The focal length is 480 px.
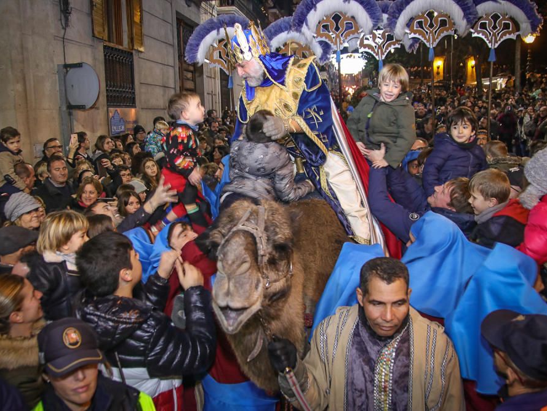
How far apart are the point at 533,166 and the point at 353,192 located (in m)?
1.33

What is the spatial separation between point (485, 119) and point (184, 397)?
726 inches

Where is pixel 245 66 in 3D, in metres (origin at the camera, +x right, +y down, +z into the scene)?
(-0.23, -1.15, 4.01)

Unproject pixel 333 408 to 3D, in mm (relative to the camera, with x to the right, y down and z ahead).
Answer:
(308, 1047, 2510)

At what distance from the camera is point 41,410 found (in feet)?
7.32

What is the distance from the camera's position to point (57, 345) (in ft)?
6.87

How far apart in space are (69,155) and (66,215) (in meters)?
5.91

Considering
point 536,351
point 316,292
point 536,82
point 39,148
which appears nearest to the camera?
point 536,351

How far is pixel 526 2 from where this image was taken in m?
8.06

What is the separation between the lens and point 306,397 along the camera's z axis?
7.88 feet

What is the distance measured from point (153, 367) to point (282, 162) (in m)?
1.62

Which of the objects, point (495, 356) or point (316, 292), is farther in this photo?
point (316, 292)

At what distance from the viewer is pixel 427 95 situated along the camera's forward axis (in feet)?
118

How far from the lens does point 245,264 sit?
2.27 meters

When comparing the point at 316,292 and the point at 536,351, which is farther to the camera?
the point at 316,292

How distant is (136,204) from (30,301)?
3015 millimetres

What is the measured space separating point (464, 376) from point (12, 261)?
3.64 m

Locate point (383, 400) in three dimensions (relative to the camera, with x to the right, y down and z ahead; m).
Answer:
(0.55, 0.98, 2.44)

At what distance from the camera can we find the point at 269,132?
129 inches

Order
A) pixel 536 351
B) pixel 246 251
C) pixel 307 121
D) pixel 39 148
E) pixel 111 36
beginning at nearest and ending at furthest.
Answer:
pixel 536 351
pixel 246 251
pixel 307 121
pixel 39 148
pixel 111 36

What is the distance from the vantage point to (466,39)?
30462 mm

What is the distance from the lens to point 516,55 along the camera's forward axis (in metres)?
22.9

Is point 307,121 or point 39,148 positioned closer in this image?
point 307,121
